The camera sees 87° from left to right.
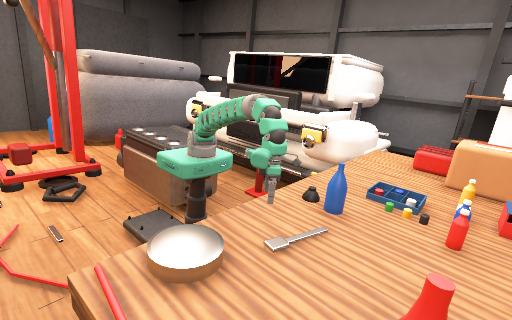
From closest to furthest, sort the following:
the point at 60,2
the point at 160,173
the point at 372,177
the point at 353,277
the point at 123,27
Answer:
the point at 353,277
the point at 372,177
the point at 160,173
the point at 60,2
the point at 123,27

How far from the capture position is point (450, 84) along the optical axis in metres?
3.91

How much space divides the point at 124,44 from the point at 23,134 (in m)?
2.89

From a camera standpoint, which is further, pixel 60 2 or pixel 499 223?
pixel 60 2

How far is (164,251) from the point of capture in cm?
88.0

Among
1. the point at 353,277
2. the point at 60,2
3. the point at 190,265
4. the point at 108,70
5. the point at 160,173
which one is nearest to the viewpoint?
the point at 190,265

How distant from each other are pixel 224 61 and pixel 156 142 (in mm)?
4454

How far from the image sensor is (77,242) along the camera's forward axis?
2.31m

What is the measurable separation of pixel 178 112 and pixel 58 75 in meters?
2.53

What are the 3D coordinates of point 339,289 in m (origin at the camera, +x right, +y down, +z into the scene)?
(0.269, 0.417, 0.878)

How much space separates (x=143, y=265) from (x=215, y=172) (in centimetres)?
73.1

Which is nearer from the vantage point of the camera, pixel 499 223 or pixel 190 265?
pixel 190 265

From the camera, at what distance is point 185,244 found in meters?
0.93

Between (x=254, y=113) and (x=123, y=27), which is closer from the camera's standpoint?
(x=254, y=113)

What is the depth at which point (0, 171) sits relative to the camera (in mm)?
3118

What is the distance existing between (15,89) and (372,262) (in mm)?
6852

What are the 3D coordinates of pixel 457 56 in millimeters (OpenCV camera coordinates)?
(2815, -1446, 3807)

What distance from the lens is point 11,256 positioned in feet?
6.79

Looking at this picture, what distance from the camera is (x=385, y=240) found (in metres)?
1.19

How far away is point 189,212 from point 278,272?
88.8 centimetres

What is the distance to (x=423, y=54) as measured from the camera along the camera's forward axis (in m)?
4.06

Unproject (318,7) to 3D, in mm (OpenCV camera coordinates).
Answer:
(1142, -2786, 4977)

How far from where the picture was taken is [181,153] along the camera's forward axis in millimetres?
1568
